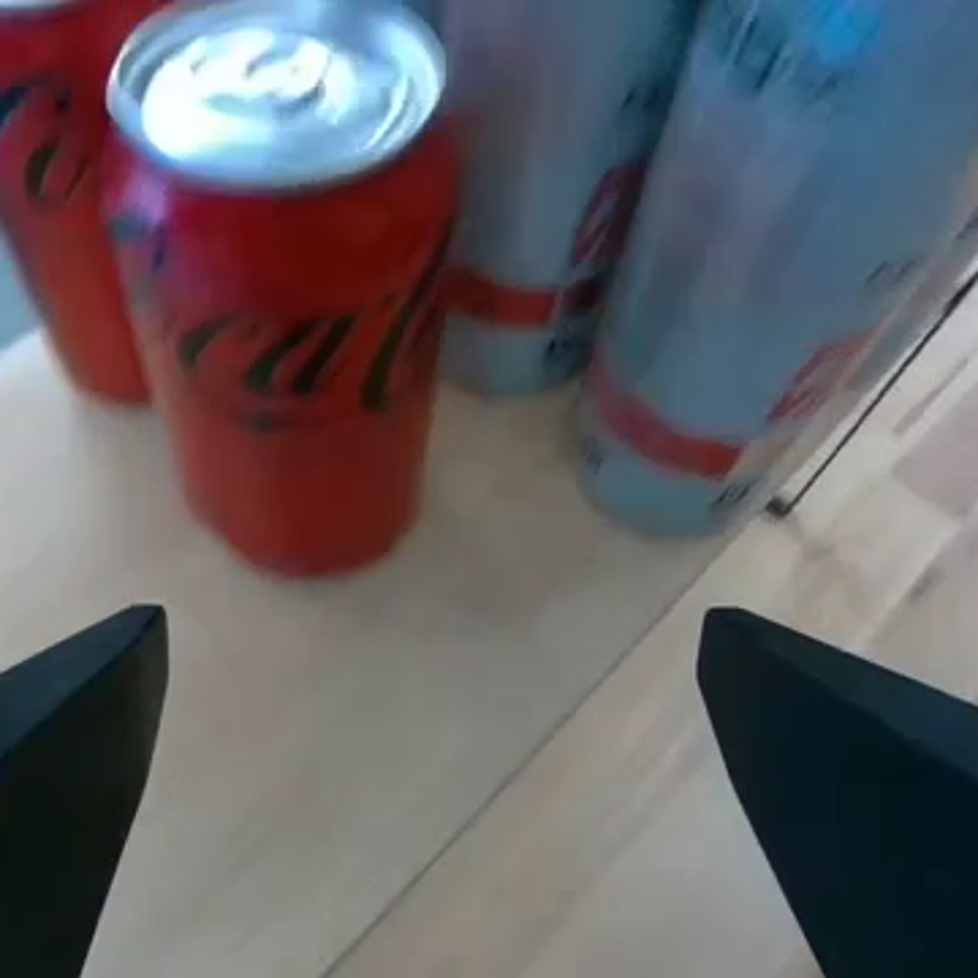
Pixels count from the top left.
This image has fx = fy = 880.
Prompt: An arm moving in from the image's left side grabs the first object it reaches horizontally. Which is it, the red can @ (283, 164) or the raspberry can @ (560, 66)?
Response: The red can.

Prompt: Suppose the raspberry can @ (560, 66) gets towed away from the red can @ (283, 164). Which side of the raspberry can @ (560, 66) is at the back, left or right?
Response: Left.

